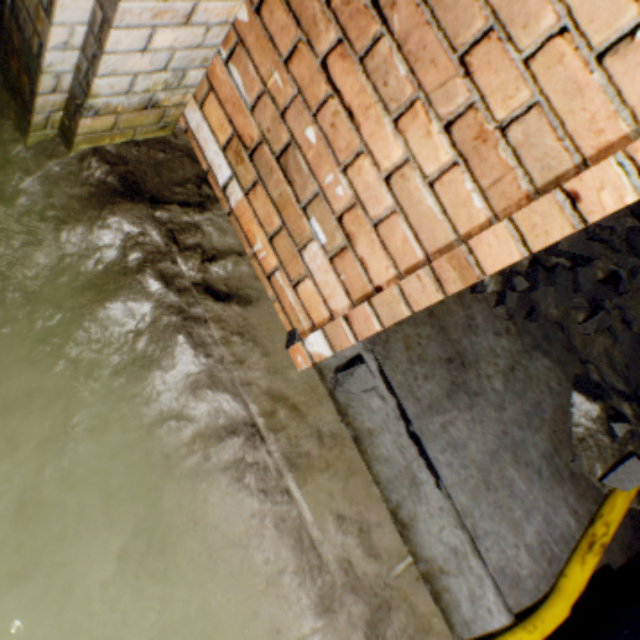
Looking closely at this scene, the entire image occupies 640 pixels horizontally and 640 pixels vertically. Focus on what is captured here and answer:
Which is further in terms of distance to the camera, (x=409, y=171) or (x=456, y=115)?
(x=409, y=171)

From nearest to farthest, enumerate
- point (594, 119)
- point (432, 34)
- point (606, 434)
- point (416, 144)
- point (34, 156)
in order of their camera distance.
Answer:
point (594, 119), point (432, 34), point (416, 144), point (34, 156), point (606, 434)

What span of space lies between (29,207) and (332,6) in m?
1.03

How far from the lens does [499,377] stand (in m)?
2.39

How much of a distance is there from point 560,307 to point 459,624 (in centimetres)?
150

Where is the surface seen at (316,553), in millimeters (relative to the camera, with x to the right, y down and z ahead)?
(-20, 666, 1650)

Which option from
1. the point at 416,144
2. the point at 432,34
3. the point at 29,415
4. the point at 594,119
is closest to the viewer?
the point at 594,119

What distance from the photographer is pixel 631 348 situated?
2994 mm

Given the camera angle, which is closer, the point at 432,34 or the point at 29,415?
the point at 432,34

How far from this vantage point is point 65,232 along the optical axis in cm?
164

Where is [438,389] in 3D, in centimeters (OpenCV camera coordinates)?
(42, 26, 218)

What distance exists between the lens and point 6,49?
1524 millimetres

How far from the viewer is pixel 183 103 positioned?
5.69 feet

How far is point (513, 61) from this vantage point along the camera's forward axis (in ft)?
3.63

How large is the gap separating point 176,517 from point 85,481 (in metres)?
0.28

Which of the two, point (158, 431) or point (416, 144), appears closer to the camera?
point (416, 144)

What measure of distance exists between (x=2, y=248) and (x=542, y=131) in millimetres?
1444

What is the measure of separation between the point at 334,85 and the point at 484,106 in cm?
40

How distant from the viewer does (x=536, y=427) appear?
7.89ft

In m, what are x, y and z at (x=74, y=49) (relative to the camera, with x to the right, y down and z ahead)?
(-0.63, -0.69, 1.39)

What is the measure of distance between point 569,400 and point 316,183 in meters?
1.63

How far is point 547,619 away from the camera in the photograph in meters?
1.99

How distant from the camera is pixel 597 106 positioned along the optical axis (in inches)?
40.9
